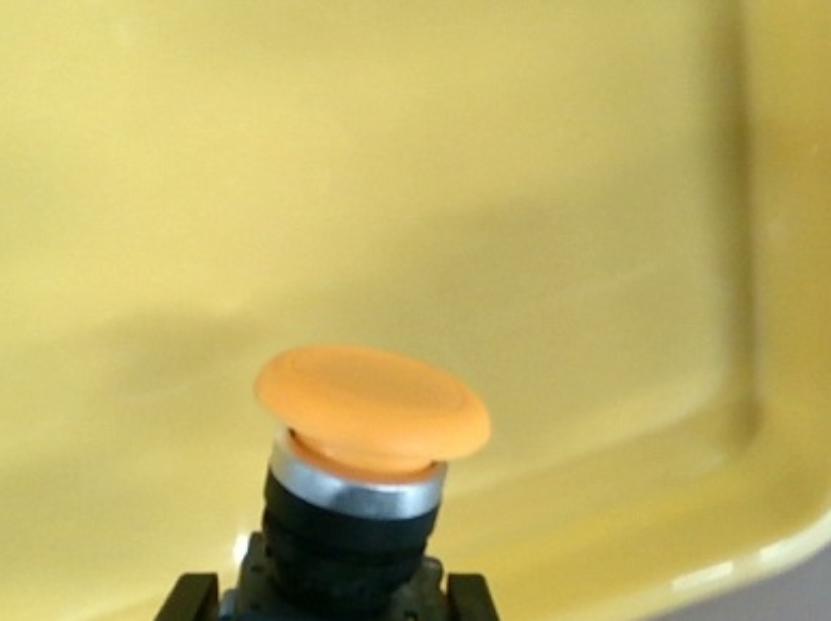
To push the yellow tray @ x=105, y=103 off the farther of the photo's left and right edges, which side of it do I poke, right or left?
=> left
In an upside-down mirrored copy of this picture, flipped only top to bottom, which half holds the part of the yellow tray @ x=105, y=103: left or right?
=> left
